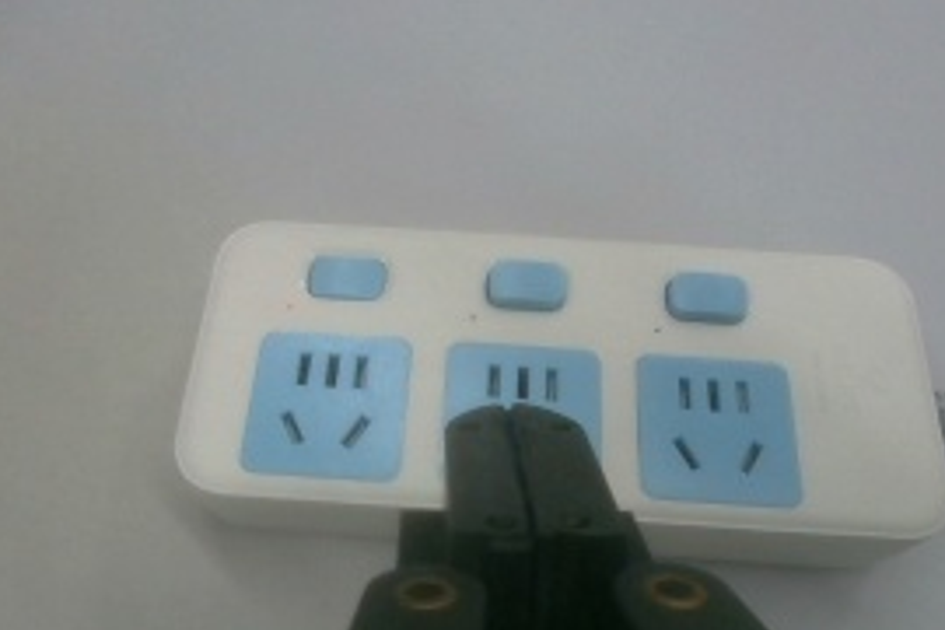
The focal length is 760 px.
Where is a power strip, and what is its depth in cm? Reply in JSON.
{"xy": [733, 358], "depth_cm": 17.1}
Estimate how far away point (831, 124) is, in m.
0.237
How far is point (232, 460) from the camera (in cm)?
16.1
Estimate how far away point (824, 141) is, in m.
0.234
